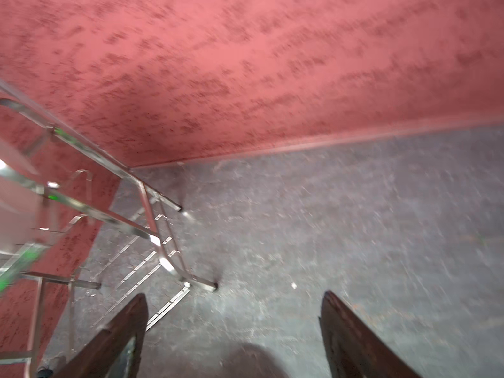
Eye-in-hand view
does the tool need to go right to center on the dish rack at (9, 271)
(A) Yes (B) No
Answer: B
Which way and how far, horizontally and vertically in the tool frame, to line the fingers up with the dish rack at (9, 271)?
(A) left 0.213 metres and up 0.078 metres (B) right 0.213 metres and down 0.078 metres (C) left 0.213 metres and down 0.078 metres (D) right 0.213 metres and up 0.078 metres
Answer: C
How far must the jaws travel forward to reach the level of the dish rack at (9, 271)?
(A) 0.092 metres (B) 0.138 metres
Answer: A
